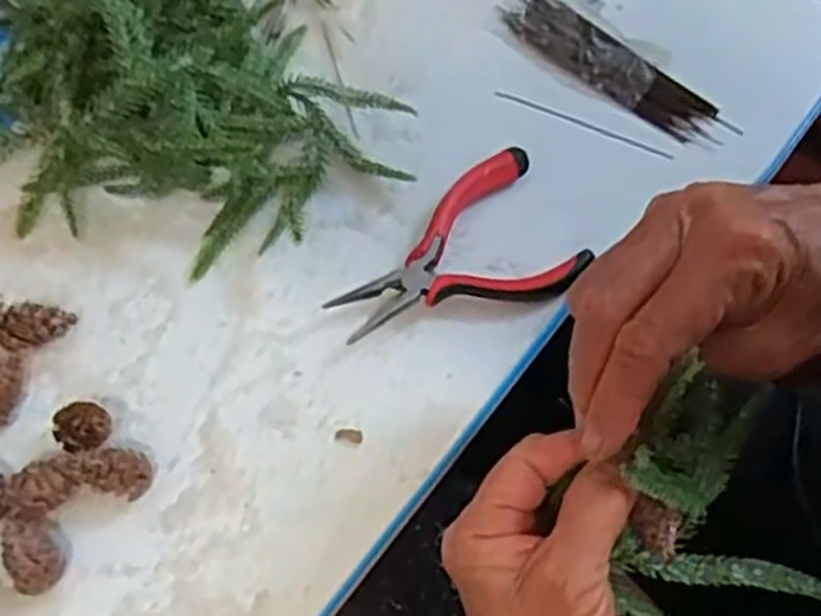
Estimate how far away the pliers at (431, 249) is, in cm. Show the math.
Opposite edges: (323, 304), (529, 166)
True size across the line of sight ≈ 12.2 cm
Size in the image = √((529 - 323)² + (304 - 166)²) = 248 px
Focal length ≈ 870 px
Distance from the camera = focal length · true size / size in the image = 870 · 12.2 / 248 = 42.8 cm
